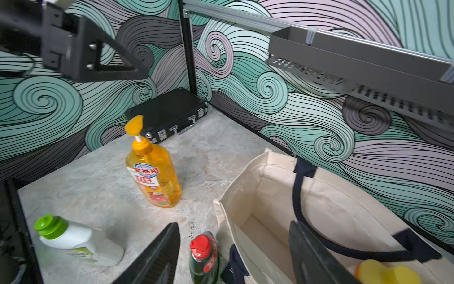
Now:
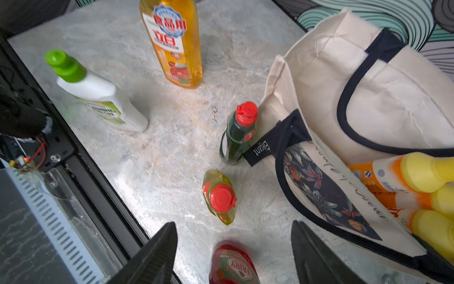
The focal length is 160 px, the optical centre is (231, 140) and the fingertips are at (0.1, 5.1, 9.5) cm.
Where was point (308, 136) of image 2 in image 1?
[246, 272]
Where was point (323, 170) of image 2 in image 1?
out of view
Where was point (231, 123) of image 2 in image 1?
[190, 256]
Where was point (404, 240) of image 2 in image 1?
out of view
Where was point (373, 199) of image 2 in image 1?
out of view
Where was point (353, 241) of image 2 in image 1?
out of view
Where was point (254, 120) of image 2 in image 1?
[207, 252]
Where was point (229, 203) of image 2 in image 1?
out of view
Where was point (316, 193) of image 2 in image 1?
out of view
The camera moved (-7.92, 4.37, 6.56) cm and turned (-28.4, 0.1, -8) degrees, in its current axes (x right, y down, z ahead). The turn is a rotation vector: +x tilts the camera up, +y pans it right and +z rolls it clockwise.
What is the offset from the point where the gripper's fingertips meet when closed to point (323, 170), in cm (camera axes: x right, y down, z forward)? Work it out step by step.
Match in image 1: out of view, so can't triangulate
Depth ≈ 24.1 cm
Right of the camera ≈ 14.0 cm
Down from the camera ≈ 4.2 cm
From the fingertips = (right, down, depth) - fingertips = (14.0, 4.2, 24.1) - (0.1, 5.1, 9.5) = (13.9, -0.9, 14.6) cm
Would closing now pinch that exact spot? no
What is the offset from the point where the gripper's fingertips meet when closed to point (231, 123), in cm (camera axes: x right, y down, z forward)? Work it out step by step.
Match in image 1: (190, 256)
Lens distortion: small
With the camera's turn undone = (190, 256) rotated by (28.4, -0.1, 8) degrees = (189, 156)
Parallax in x = 189 - 231 = -42 px
Pixels from centre = 189 - 231 = -42 px
Depth = (focal length · move right - pixels from centre · move ahead) / parallax = (160 · (-7.92) - (-42) · 6.56) / (-42) = (-1267.2 - (-275.52)) / (-42) = -991.68 / (-42) = 23.6 cm
Right of the camera ≈ 0.1 cm
Down from the camera ≈ -2.3 cm
From the fingertips = (right, down, depth) - fingertips = (0.1, -2.3, 23.6) - (0.1, 5.1, 9.5) = (0.0, -7.4, 14.1) cm
Would closing now pinch that exact spot? no
